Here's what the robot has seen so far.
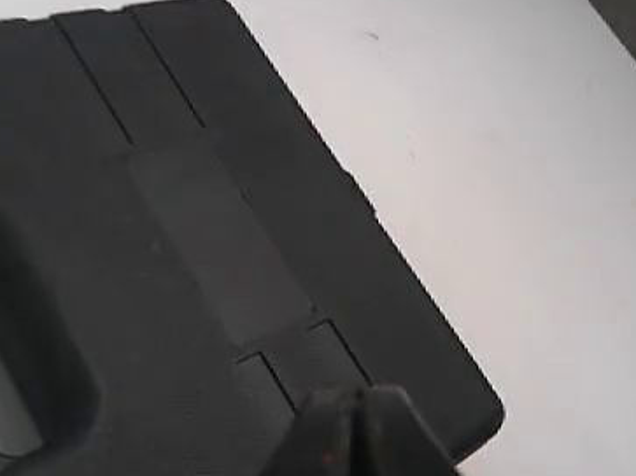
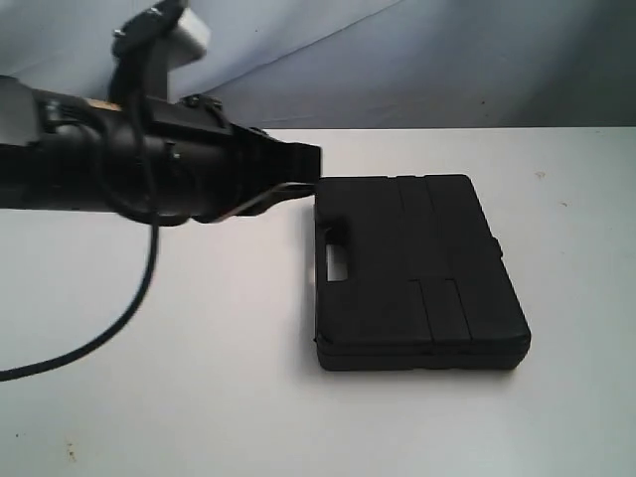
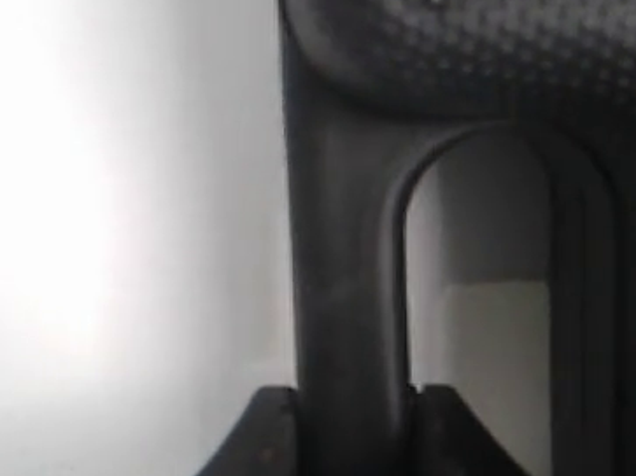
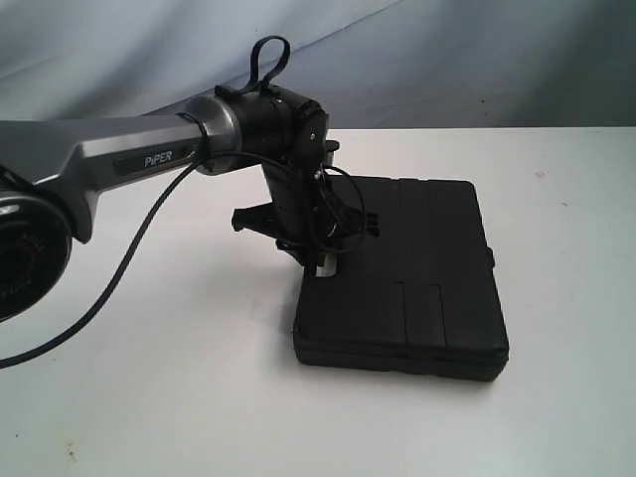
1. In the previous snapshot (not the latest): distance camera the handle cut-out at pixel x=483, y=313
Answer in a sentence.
The handle cut-out at pixel x=483, y=313 lies at roughly 14.4 cm from the camera.
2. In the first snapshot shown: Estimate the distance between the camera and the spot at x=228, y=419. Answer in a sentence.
The spot at x=228, y=419 sits 32.7 cm from the camera.
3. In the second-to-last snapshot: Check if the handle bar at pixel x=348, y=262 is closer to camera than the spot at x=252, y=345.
Yes.
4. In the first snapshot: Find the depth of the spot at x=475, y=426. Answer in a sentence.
The spot at x=475, y=426 has a depth from the camera of 37.6 cm.
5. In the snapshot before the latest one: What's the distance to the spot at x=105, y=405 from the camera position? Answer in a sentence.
The spot at x=105, y=405 appears at a camera distance of 14.6 cm.
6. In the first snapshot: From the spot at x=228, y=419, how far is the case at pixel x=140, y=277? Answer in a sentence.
The segment joining the spot at x=228, y=419 and the case at pixel x=140, y=277 has a length of 6.6 cm.
